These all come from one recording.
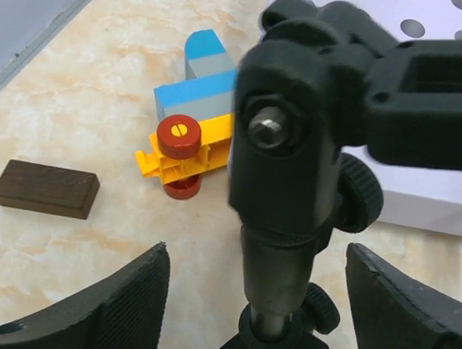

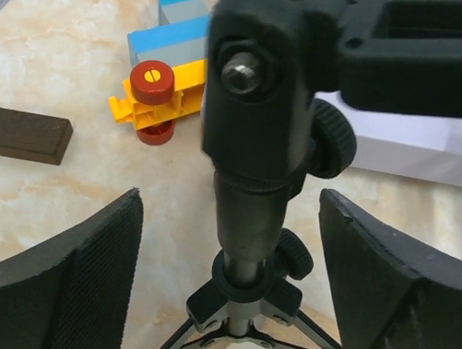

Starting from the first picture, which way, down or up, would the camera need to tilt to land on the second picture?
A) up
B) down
B)
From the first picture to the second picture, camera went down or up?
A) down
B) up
A)
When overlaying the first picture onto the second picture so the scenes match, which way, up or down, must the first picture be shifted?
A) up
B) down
A)
